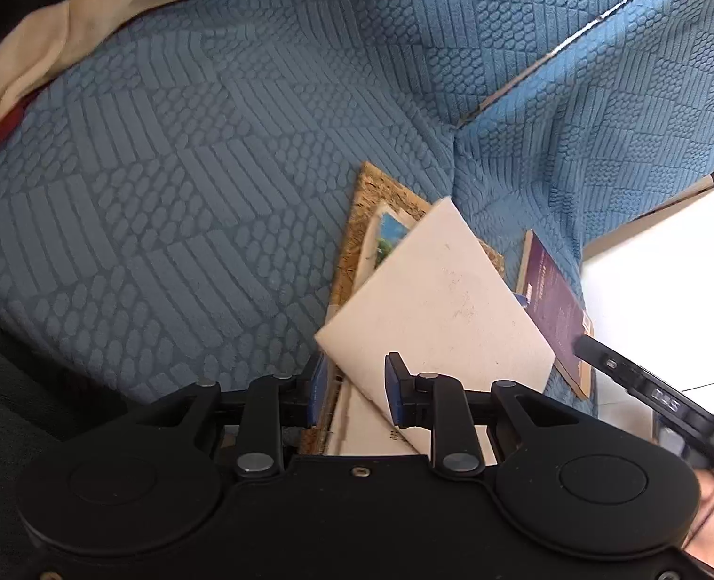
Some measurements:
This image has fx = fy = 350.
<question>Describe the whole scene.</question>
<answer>A black gripper with two upright fingers is at the bottom of the view, facing a pile of books and papers with a plain off-white item on top. The pile rests on a textured blue cover, and a purple book lies nearby. A dark, stick-like object with pale lettering reaches in from the right.</answer>
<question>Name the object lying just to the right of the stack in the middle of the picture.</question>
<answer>A purple book</answer>
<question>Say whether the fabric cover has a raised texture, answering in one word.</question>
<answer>Yes</answer>
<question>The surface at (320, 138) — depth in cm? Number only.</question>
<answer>26.6</answer>
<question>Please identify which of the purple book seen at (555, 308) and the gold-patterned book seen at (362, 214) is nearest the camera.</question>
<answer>gold-patterned book</answer>
